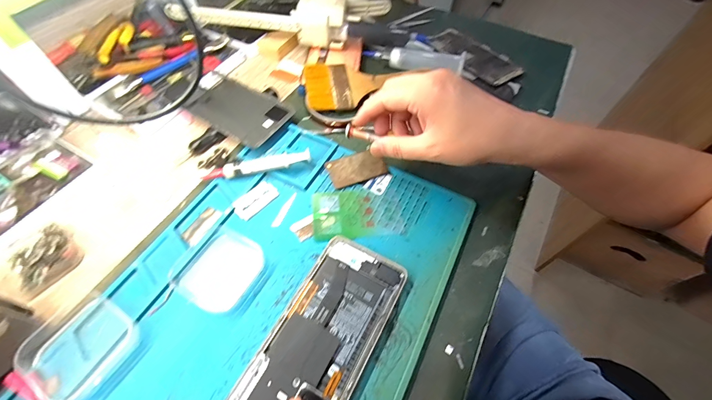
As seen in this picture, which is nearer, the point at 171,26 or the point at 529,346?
the point at 171,26

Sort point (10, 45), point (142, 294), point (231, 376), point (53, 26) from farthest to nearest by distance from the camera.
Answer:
1. point (53, 26)
2. point (10, 45)
3. point (142, 294)
4. point (231, 376)

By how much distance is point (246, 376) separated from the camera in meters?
0.230

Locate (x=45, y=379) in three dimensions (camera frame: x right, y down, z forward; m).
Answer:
(-0.222, 0.129, 0.228)

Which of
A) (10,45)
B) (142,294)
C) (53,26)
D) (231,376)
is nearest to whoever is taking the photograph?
(231,376)

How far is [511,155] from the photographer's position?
256mm

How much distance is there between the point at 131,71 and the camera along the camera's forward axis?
407mm

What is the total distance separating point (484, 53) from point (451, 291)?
354 mm

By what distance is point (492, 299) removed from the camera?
0.889 ft

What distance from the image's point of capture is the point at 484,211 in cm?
31.5

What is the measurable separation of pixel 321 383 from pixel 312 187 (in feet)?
0.582

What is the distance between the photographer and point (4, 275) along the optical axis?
0.279 metres

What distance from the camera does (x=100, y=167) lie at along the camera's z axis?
340 millimetres

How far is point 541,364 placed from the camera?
46.3 cm

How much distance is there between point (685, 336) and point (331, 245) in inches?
49.44

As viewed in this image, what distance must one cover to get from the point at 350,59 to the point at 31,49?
1.133ft

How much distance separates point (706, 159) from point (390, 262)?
30.2 centimetres

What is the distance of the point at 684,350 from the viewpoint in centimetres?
93.2

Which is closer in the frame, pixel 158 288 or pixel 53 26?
pixel 158 288

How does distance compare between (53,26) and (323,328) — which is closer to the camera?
(323,328)

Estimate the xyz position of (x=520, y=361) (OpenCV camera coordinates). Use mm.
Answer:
(242, 238, 469)

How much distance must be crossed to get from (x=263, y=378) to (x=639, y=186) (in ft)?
1.143

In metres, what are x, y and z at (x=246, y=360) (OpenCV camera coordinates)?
(-0.082, 0.121, 0.241)
